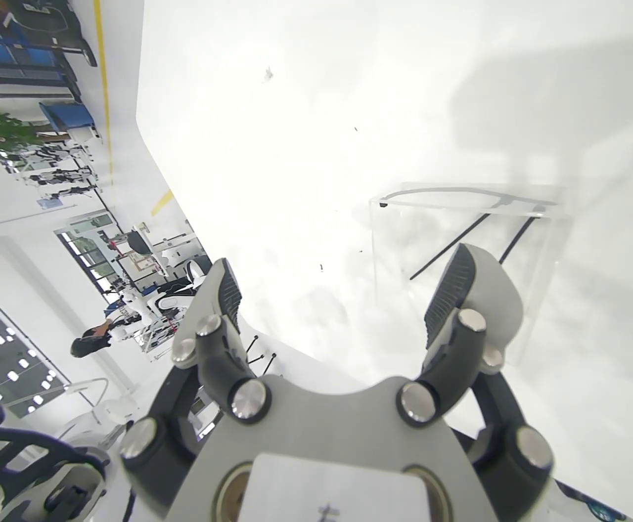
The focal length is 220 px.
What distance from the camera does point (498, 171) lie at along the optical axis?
0.403 ft

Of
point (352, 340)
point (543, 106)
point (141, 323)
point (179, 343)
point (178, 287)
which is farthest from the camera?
point (178, 287)

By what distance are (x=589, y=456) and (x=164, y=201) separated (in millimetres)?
4089

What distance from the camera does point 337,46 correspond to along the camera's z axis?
14.8 centimetres

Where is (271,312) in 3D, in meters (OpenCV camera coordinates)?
(-0.138, 0.146, 0.471)

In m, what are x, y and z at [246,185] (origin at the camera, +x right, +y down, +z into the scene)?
(-0.124, -0.082, 0.305)

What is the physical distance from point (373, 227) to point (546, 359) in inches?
6.05

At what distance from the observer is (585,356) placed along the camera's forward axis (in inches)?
5.37

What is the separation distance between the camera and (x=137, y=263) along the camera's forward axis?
241.7cm

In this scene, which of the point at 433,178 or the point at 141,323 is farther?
the point at 141,323

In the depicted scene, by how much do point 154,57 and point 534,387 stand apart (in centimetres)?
57.1

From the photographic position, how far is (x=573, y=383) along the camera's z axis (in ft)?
0.486

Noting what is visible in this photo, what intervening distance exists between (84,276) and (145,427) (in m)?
6.710

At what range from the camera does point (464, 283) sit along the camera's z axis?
82mm

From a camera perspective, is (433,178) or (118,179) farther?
(118,179)

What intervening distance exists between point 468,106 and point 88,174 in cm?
666.7

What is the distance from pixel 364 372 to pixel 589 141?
338 mm

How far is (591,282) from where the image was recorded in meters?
0.119

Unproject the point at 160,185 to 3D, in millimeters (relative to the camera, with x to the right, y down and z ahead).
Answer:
(-2355, -794, 2972)

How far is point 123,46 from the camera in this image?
1914 millimetres

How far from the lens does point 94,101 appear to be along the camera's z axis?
123.00 inches

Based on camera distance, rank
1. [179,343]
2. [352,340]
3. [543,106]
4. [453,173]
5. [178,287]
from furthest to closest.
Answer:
[178,287], [352,340], [453,173], [543,106], [179,343]

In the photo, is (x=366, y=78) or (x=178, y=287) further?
(x=178, y=287)
